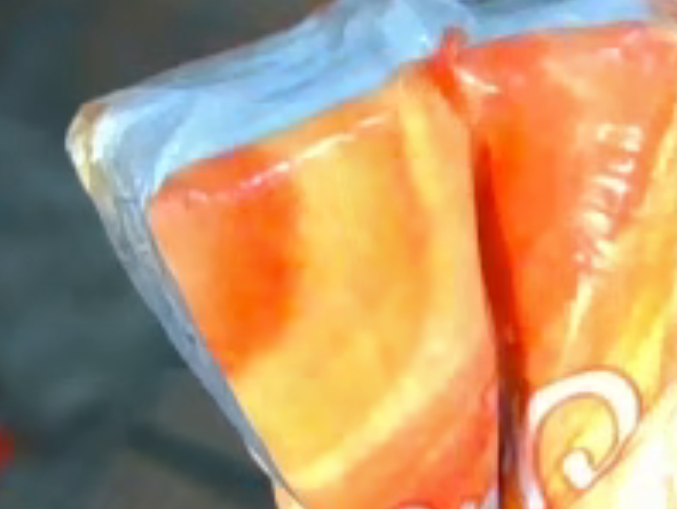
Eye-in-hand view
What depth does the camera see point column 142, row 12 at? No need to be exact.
45 cm
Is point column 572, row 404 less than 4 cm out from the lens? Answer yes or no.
No
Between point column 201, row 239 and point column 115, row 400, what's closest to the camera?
Point column 201, row 239
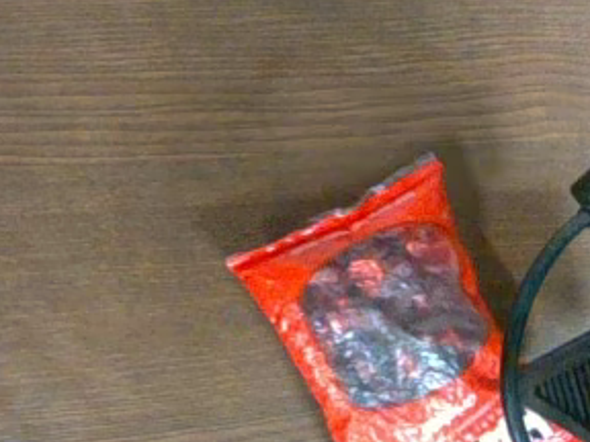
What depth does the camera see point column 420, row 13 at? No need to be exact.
35 cm
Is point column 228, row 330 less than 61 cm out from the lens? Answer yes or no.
Yes
